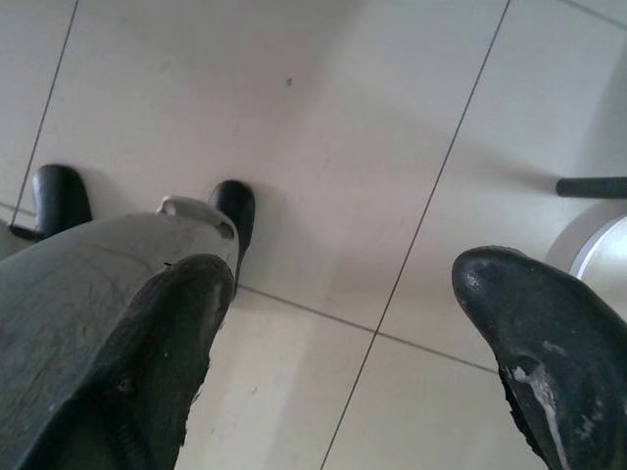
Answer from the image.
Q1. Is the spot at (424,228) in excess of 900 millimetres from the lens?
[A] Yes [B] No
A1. B

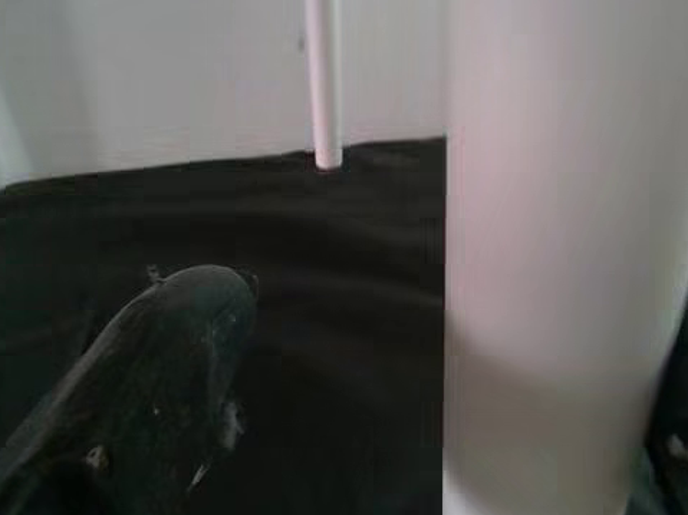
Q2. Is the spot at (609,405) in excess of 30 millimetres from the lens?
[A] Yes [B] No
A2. A

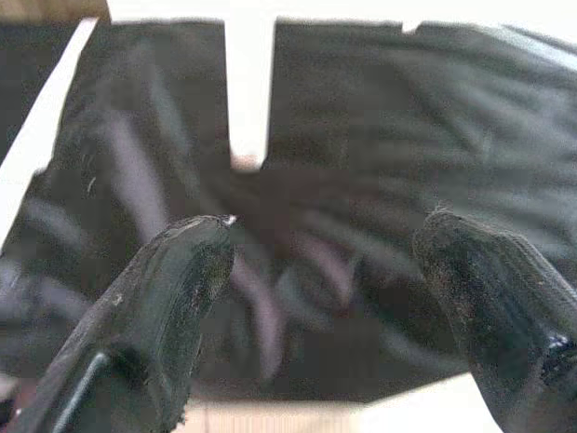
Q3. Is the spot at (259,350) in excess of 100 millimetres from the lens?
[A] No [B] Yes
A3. B

